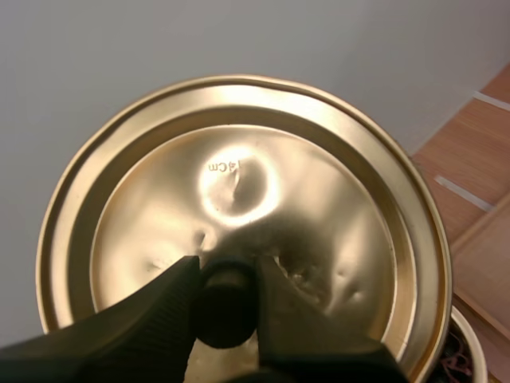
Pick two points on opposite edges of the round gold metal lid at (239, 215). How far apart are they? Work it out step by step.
Physical size ≈ 16.7 cm
Edge pixels: (56, 190), (447, 244)
Size in pixels = √((447 − 56)² + (244 − 190)²) = 395 px
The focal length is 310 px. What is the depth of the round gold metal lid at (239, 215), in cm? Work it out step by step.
Depth = focal length × physical size ÷ size in pixels = 310 × 16.7 ÷ 395 = 13.1 cm
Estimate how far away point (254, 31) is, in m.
0.255
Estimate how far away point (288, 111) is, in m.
0.130
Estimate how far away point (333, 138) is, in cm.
13.2
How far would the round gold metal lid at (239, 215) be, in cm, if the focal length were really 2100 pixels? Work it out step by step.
Depth = focal length × physical size ÷ size in pixels = 2100 × 16.7 ÷ 395 = 88.8 cm
